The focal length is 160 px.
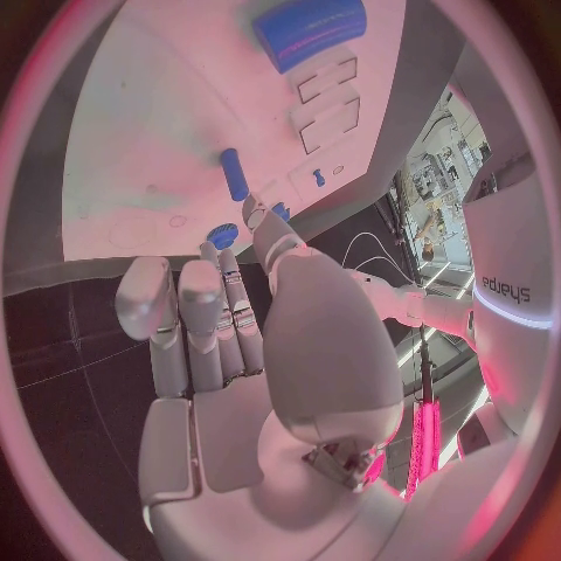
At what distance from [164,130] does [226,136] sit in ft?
0.176

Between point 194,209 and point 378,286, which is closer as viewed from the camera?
point 194,209

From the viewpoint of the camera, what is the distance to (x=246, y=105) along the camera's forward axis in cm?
9.7

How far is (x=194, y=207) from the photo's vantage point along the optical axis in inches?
7.11

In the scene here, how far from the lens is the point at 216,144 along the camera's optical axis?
0.118 meters

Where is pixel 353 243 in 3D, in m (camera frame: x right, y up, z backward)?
(0.391, 0.146, -0.727)

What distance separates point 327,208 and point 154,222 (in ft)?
1.408

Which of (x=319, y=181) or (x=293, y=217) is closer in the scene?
(x=319, y=181)

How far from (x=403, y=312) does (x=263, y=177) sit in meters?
0.537

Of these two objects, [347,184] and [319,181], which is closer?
[319,181]

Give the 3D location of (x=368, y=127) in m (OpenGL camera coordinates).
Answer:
(0.135, 0.176, -0.164)

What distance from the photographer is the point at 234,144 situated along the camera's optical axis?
127 millimetres

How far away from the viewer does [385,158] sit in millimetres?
264

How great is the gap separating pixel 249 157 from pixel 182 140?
7.3 cm

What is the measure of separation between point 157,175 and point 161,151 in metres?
0.024

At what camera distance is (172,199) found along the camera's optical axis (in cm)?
14.6

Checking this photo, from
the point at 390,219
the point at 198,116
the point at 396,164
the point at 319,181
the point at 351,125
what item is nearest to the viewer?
the point at 198,116

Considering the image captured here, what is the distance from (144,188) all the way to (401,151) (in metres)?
0.480

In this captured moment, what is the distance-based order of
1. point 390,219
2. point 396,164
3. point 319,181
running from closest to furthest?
point 319,181 < point 396,164 < point 390,219

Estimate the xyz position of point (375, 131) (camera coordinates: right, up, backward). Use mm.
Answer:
(156, 185, -174)

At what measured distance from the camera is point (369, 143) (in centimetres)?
19.9

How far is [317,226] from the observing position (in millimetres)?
579

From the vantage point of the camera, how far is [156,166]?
0.331 feet
